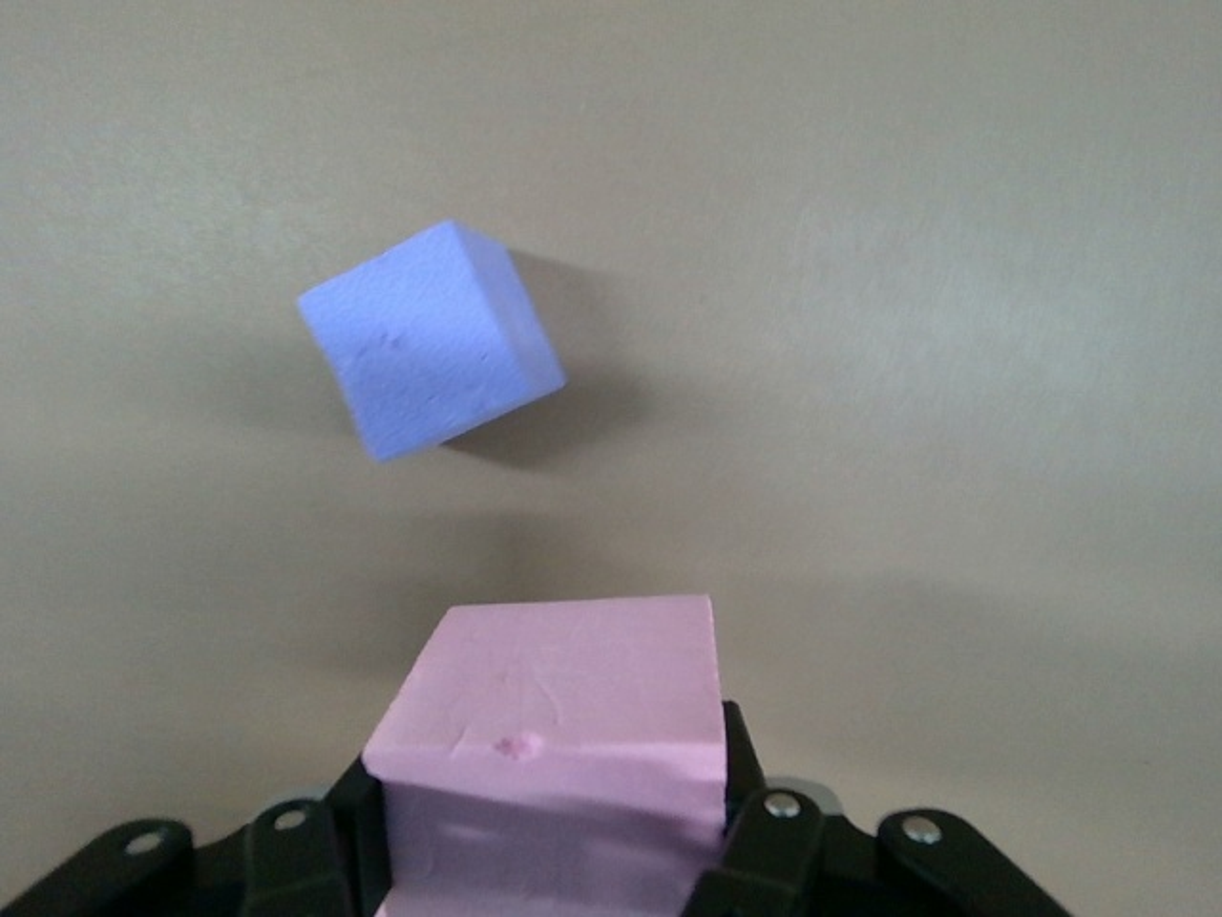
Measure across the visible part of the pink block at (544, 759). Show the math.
Physical span: about 5.8 cm
Endpoints: (367, 764), (724, 754)
Span in pixels = sqrt((724 - 367)^2 + (764 - 754)^2) = 357 px
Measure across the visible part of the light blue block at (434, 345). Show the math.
Physical span: about 5.9 cm
Endpoints: (389, 249), (473, 427)
Span in pixels = sqrt((473 - 389)^2 + (427 - 249)^2) = 197 px
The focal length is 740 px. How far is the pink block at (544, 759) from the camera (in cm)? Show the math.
Depth = focal length * physical span / span in pixels = 740 * 5.8 / 357 = 12.0 cm
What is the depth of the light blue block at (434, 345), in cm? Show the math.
Depth = focal length * physical span / span in pixels = 740 * 5.9 / 197 = 22.2 cm
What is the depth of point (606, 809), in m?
0.12
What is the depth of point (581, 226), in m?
0.27
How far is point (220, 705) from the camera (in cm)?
32.3
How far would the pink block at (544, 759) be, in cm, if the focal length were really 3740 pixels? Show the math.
Depth = focal length * physical span / span in pixels = 3740 * 5.8 / 357 = 60.8 cm
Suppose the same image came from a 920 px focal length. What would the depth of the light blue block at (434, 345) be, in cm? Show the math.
Depth = focal length * physical span / span in pixels = 920 * 5.9 / 197 = 27.6 cm
